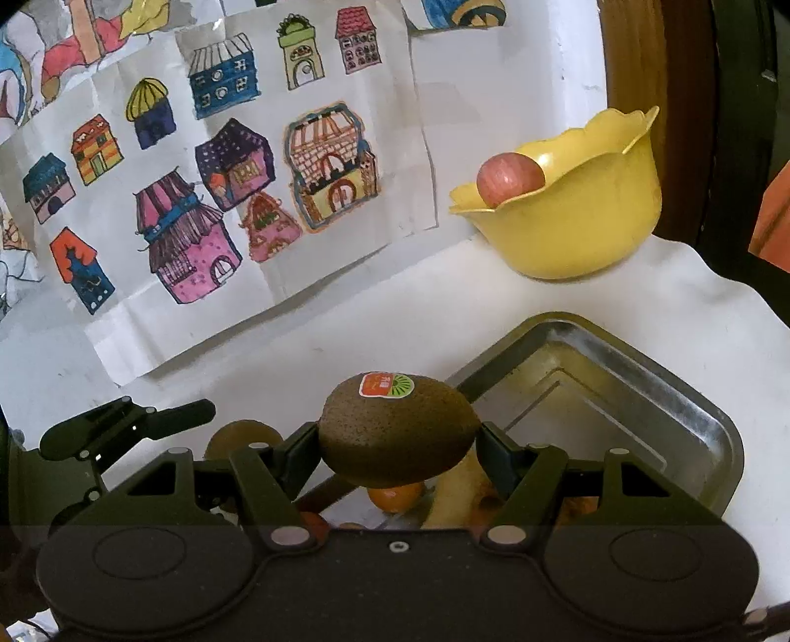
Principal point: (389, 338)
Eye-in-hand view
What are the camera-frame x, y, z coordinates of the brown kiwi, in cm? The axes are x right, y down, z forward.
(-0.1, 2.6, 10.3)

